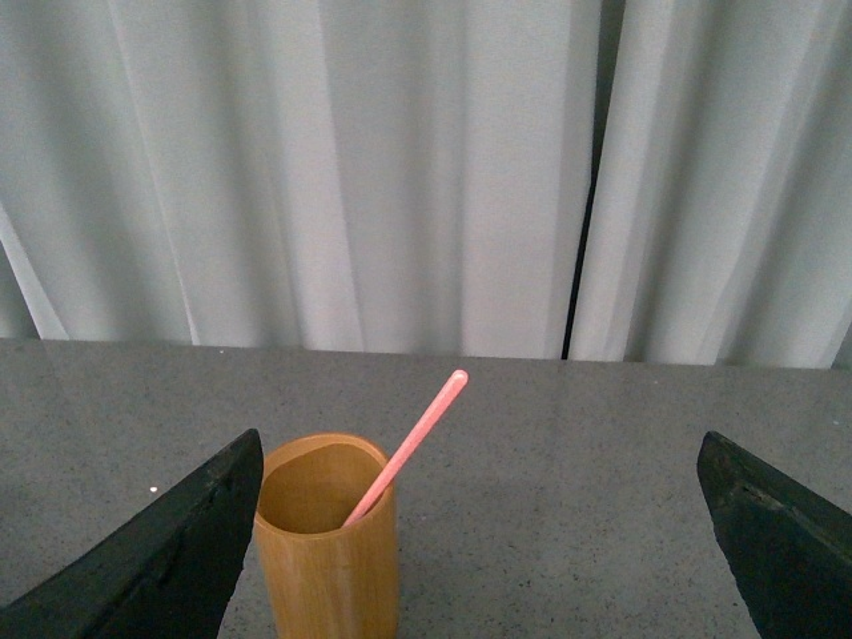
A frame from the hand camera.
### In the camera on the hand, the chopstick seen at [410, 446] is how much up or down from the gripper center line? No need to be exact.
Down 5 inches

### how much to move the arm left or right and up or down so it lines up with the holder seen at [326, 539]
No need to be exact.
Left 2 inches; down 6 inches

### Given the gripper's current pointing direction, how far ahead of the fingertips is the holder seen at [326, 539]? No need to be exact.
~4 inches

